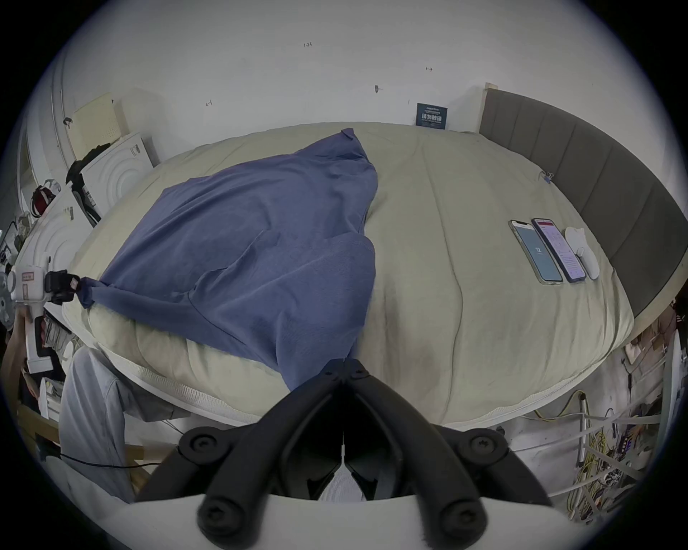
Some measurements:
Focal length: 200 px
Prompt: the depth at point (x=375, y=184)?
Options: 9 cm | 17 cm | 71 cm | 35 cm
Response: 35 cm

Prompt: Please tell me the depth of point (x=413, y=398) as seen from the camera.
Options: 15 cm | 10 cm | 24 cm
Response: 15 cm

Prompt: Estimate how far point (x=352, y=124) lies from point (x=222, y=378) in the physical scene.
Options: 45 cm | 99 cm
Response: 99 cm

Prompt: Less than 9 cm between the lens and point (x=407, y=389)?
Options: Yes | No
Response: No

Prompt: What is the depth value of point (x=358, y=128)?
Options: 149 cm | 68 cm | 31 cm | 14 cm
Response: 68 cm

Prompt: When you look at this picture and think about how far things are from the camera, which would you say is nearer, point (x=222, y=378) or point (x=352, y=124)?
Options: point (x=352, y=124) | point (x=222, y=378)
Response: point (x=222, y=378)

